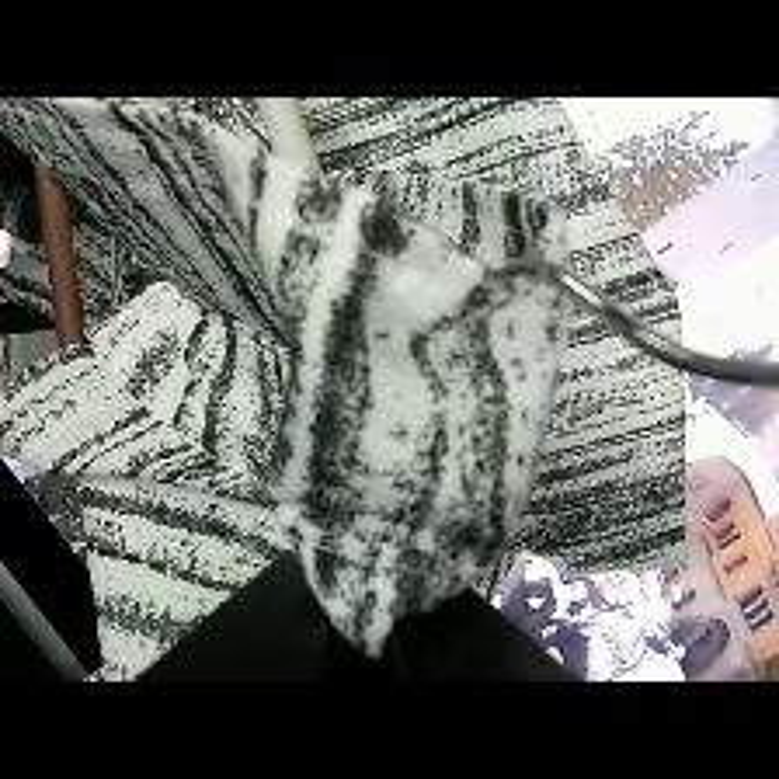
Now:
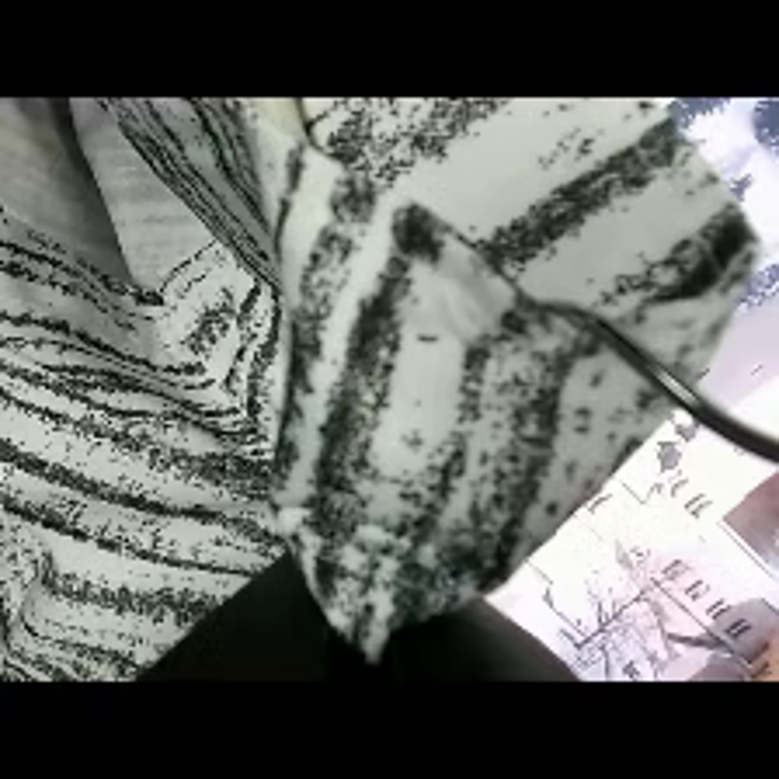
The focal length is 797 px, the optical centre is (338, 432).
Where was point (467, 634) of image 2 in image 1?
on the gripper
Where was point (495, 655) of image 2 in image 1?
on the gripper
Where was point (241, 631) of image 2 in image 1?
on the gripper
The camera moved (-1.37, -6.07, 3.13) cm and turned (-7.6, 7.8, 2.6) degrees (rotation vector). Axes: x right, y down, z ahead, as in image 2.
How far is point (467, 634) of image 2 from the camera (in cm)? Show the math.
Same point in image 1: it moves with the camera, so can't triangulate
Depth ≈ 9.9 cm
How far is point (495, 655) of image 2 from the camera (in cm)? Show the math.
Same point in image 1: it moves with the camera, so can't triangulate
Depth ≈ 9.7 cm
